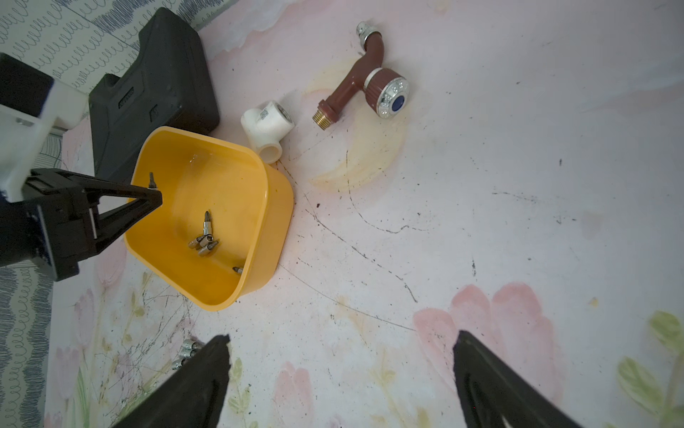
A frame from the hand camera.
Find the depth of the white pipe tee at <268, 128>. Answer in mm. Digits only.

283

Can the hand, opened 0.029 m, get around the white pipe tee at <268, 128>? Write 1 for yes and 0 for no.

0

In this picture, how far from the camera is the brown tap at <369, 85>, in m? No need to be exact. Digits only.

0.23

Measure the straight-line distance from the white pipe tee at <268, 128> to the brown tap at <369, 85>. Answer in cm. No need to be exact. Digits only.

13

